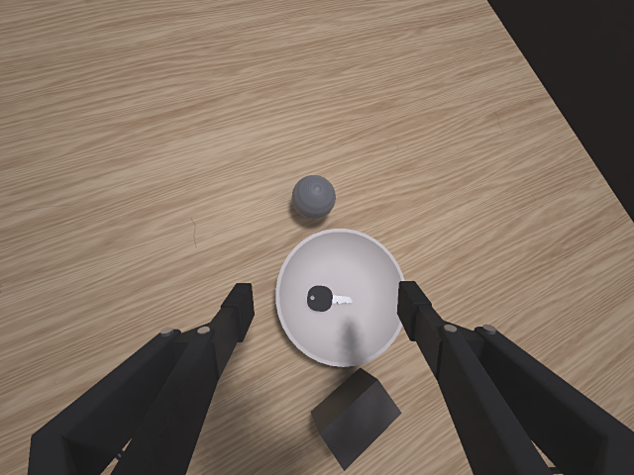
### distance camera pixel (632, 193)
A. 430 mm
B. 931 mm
A

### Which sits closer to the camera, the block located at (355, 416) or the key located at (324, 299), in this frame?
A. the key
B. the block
B

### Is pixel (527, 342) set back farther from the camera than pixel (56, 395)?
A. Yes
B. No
A

